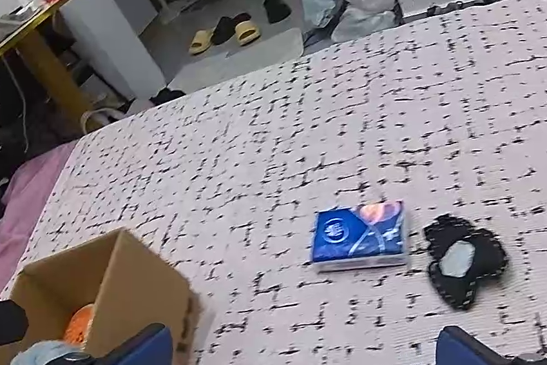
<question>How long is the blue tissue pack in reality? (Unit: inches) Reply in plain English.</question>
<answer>2.8 inches.</answer>
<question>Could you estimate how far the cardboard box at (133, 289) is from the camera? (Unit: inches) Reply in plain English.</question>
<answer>Close to 12.4 inches.</answer>
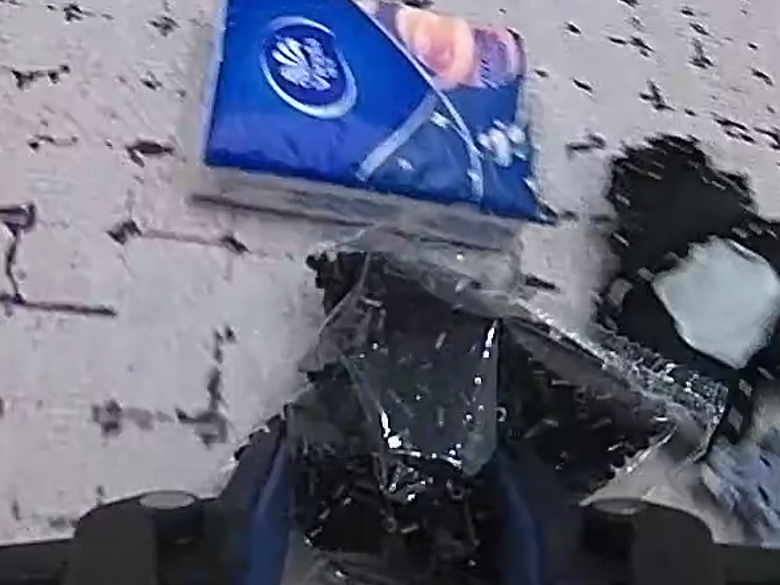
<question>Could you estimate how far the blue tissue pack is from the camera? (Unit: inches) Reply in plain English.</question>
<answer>Close to 7.8 inches.</answer>
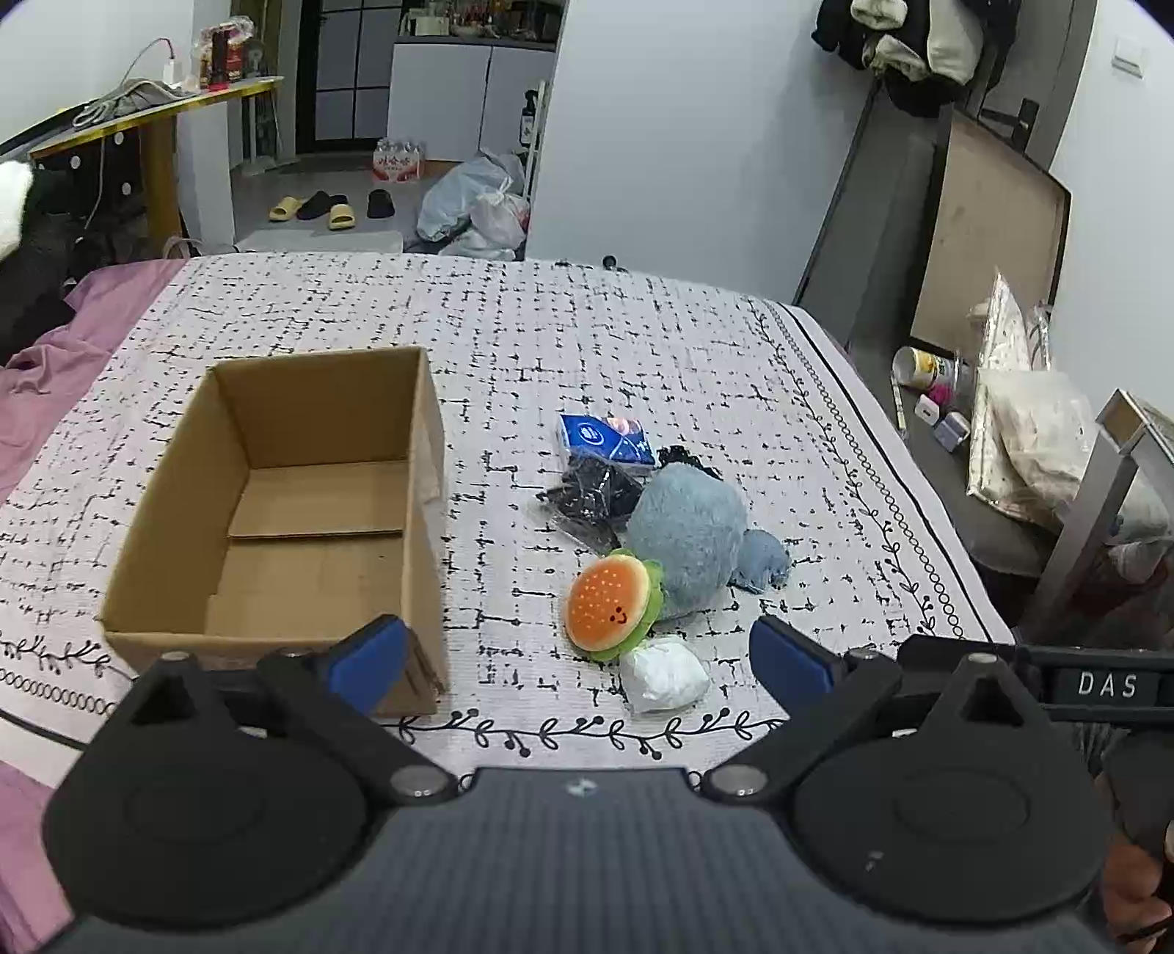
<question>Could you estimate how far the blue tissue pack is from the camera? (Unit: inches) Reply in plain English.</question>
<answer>Close to 16.9 inches.</answer>
